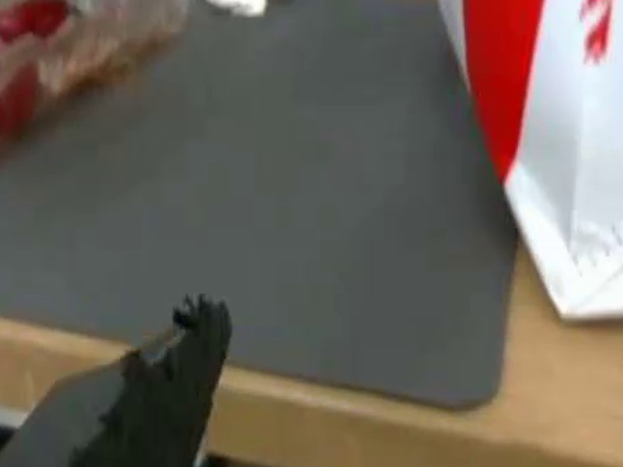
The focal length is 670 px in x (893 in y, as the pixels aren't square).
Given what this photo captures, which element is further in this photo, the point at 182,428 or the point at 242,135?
the point at 242,135

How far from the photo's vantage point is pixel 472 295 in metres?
0.239

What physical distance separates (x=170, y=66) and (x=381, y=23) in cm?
15.0

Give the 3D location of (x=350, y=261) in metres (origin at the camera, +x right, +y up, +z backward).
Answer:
(0.016, -0.008, -0.260)

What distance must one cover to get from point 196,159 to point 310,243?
80 millimetres

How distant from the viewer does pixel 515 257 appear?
0.848 ft

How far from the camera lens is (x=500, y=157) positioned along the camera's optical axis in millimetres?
250

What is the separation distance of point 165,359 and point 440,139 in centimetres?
24.9

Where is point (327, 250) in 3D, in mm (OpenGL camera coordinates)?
(7, -5, -266)

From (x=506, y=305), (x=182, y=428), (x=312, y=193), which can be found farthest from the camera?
(x=312, y=193)

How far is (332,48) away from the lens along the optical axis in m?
0.437

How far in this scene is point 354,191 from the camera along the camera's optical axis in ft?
0.988

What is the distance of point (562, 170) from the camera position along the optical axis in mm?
215

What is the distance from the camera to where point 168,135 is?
34.2 centimetres

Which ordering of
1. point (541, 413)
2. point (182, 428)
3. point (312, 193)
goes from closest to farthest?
point (182, 428), point (541, 413), point (312, 193)

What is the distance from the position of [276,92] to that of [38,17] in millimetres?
121

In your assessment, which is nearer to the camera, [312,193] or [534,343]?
[534,343]

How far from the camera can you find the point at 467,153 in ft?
1.071

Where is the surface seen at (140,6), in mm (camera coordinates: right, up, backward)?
(-96, 98, -427)

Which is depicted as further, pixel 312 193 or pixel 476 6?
pixel 312 193

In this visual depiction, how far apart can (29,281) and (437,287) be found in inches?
5.67

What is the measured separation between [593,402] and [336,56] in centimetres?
27.3

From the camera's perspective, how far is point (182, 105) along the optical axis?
366mm
